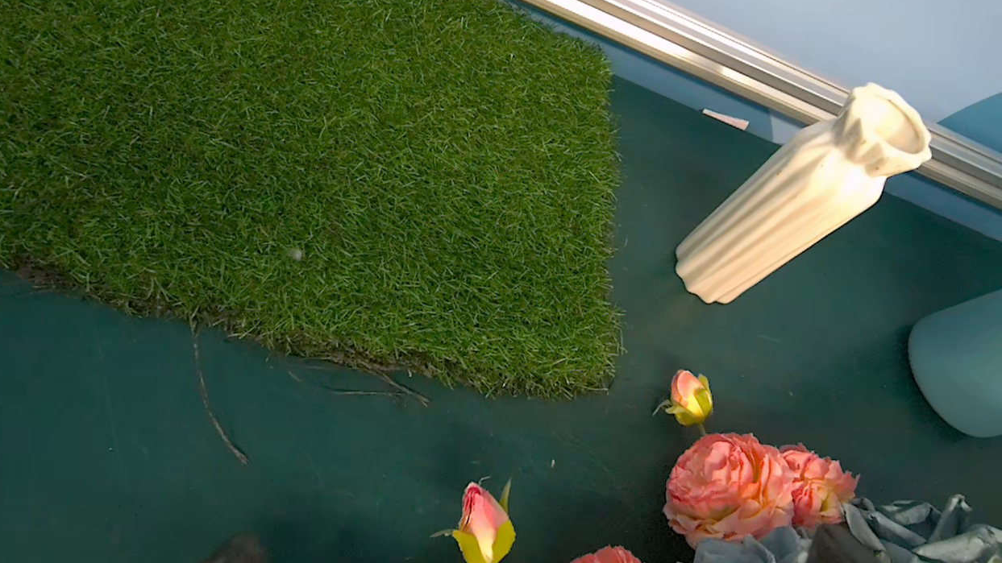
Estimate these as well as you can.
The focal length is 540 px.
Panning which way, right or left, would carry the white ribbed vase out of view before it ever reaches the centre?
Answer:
left
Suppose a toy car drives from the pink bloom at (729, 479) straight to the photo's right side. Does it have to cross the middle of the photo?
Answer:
no
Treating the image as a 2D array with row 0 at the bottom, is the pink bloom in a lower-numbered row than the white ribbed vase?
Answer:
yes
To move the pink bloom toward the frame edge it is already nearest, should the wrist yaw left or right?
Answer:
left
